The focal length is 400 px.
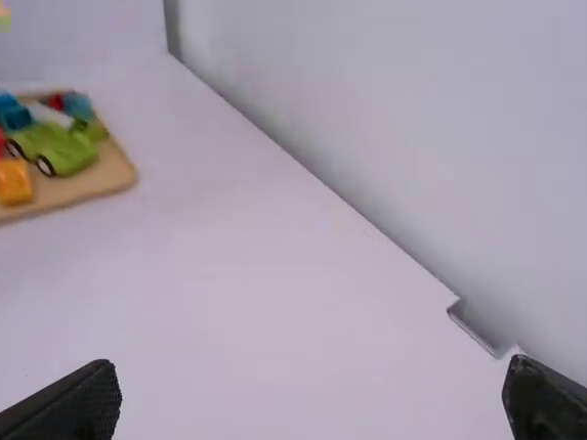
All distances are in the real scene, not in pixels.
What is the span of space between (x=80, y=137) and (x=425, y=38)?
1.346ft

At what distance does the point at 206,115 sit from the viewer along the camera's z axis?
641mm

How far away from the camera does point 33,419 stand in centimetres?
6.8

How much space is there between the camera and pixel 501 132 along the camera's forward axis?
0.351 meters

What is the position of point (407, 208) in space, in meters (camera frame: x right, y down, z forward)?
(0.133, -0.014, 0.467)

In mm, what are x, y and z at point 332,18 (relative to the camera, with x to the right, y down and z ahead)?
(45, -232, 467)

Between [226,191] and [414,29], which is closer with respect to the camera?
[414,29]

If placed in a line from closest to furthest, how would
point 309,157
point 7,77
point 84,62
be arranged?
point 309,157 < point 7,77 < point 84,62

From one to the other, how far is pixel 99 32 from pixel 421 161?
0.617 metres

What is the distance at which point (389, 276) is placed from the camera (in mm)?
424

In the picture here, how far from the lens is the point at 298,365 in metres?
0.334

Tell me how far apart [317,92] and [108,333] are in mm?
373

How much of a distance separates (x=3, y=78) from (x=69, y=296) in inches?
19.05

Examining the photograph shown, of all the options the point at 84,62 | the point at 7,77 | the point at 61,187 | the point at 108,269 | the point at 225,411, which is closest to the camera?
the point at 225,411

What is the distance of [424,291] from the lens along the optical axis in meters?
0.415

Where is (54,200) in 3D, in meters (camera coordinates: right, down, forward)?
(-0.262, -0.022, 0.449)

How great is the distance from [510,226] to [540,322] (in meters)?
0.100

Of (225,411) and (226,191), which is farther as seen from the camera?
(226,191)

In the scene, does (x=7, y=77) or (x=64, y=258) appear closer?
(x=64, y=258)

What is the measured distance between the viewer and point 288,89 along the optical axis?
57.4 centimetres

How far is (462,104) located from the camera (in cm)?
37.3

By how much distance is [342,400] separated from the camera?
0.314m

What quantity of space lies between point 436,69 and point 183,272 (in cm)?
31.3
